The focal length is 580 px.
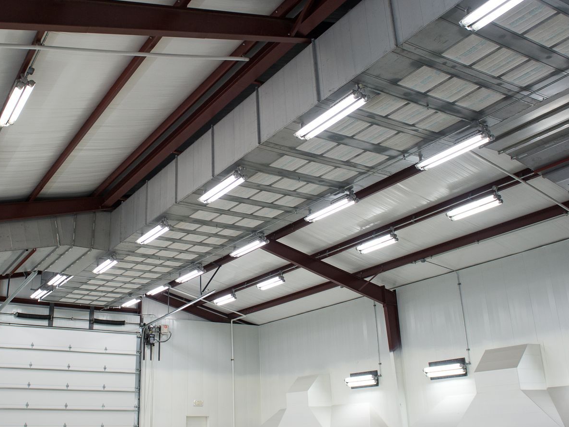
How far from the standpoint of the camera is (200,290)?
27373 millimetres

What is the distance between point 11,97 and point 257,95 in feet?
16.0

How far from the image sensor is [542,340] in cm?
1959

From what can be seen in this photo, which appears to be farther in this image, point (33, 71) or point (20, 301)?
point (20, 301)

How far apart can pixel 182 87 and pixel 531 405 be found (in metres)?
13.7

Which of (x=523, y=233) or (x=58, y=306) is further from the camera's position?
(x=58, y=306)

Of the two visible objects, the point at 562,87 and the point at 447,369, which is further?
the point at 447,369

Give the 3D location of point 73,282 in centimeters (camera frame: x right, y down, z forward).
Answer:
(-849, 279, 2269)

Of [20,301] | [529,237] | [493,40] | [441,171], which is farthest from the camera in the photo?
[20,301]

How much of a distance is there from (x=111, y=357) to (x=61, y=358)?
242 cm

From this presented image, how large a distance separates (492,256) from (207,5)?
1505 cm

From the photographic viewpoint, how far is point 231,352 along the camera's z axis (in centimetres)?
3140

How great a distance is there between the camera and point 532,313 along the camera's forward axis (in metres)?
20.0

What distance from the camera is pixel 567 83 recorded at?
396 inches

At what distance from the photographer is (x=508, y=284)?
20.8m

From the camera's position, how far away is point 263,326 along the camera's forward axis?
107ft

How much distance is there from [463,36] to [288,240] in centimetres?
1410

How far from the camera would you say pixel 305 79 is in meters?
10.7

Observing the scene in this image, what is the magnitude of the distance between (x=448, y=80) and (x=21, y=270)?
2066 centimetres

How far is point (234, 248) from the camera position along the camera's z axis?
18.6 meters

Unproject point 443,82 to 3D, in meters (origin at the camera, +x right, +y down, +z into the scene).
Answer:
(2.63, -2.20, 9.99)

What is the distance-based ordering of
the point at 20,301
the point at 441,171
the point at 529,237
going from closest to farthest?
the point at 441,171
the point at 529,237
the point at 20,301

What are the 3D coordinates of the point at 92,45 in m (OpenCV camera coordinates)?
(-3.46, -3.03, 10.08)
